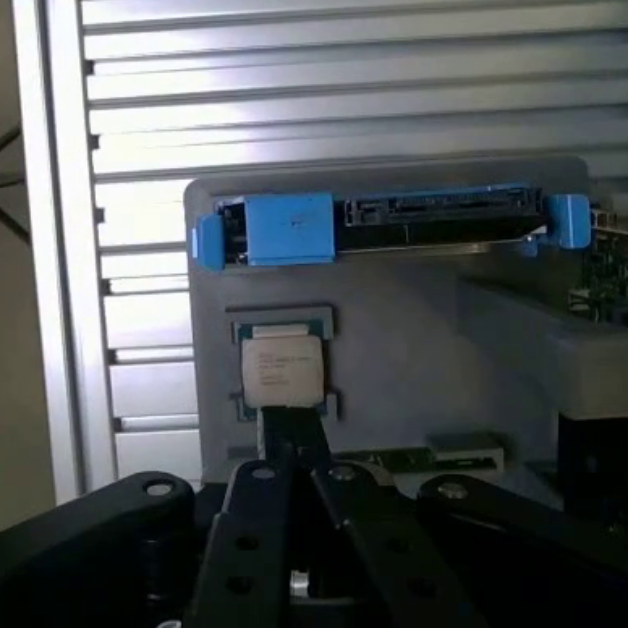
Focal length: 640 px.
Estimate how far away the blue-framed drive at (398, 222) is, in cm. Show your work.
Actual size ≈ 11.1 cm
Endpoints: (192, 234), (590, 212)
Size in the image = √((590 - 192)² + (234 - 212)²) = 399 px
Distance = focal length · actual size / size in the image = 640 · 11.1 / 399 = 17.8 cm
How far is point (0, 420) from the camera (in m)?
1.185
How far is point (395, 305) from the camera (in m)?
0.335
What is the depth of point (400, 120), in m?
0.336
